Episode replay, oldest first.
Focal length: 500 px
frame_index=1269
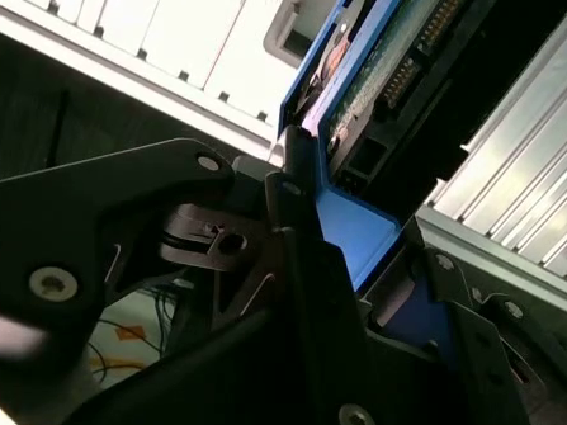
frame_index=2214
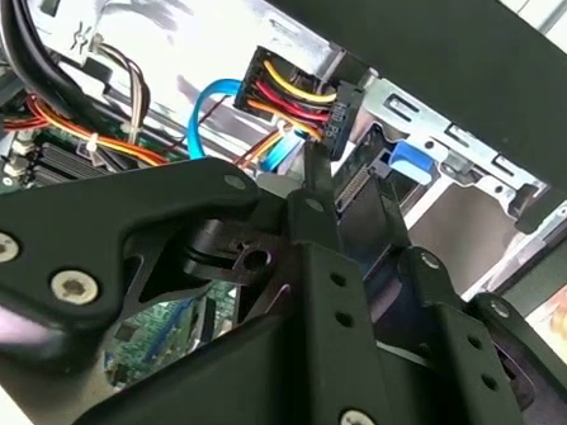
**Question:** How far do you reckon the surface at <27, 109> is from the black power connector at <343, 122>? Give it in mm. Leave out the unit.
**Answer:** 243

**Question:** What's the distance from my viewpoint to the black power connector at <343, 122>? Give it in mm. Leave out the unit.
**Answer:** 151

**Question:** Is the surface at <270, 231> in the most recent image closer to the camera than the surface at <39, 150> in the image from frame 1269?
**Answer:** Yes.

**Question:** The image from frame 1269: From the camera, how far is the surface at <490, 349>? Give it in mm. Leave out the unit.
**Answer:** 94

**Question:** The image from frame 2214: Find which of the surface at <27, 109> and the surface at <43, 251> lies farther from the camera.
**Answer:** surface at <27, 109>

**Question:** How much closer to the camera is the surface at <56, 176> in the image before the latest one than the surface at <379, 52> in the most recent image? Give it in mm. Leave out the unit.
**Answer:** 60

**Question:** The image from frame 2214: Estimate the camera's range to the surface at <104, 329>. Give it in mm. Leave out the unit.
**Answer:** 69

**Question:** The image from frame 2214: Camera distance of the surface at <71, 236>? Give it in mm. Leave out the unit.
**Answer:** 78

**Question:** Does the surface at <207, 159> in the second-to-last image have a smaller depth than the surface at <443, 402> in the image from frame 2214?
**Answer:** No.

